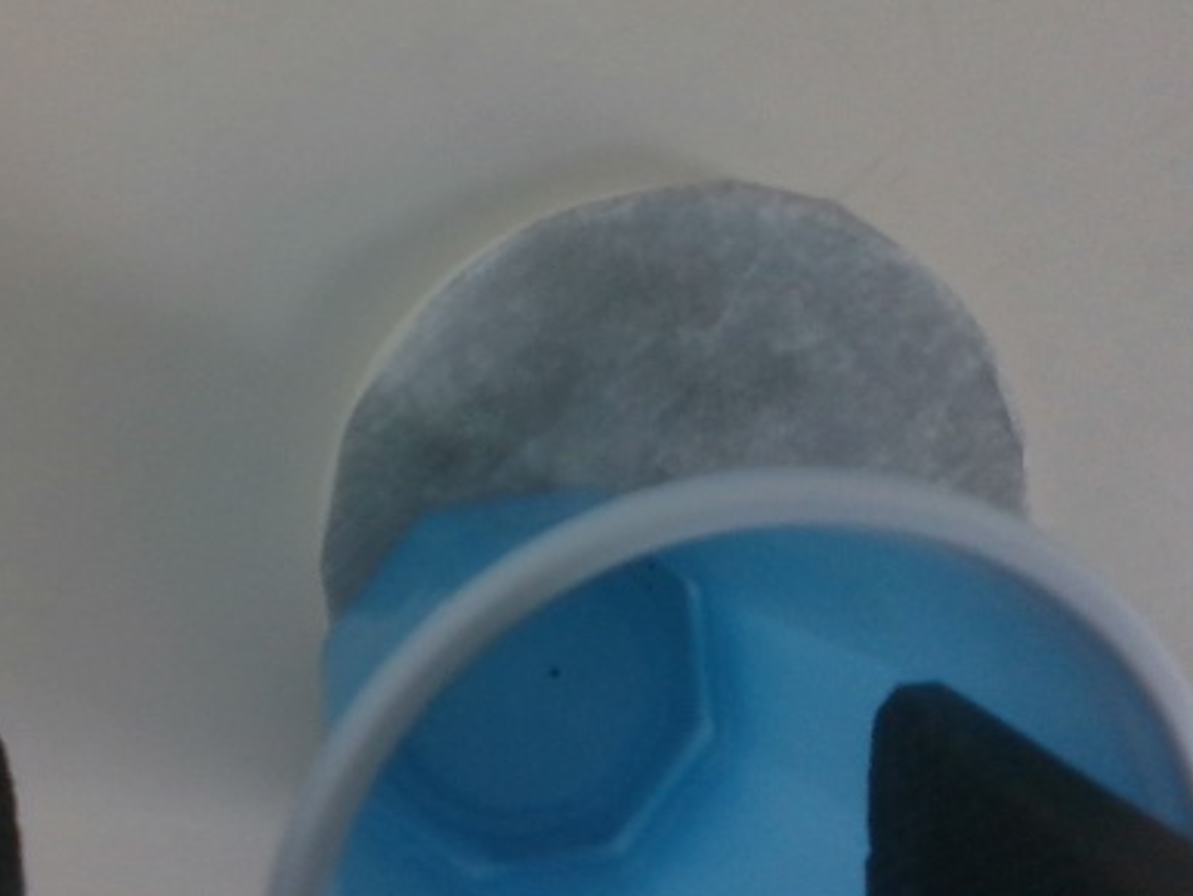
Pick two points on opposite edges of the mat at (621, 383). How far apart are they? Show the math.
Physical size ≈ 8.4 cm
Endpoints: (349, 424), (981, 330)
Size in pixels = sqrt((981 - 349)^2 + (424 - 330)^2) = 639 px
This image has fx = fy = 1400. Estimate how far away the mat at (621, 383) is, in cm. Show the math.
Depth = focal length * physical size / size in pixels = 1400 * 8.4 / 639 = 18.4 cm
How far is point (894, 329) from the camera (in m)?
0.185
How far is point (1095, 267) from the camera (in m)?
0.187
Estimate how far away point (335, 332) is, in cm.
17.8
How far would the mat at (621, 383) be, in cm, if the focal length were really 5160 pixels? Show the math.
Depth = focal length * physical size / size in pixels = 5160 * 8.4 / 639 = 67.8 cm
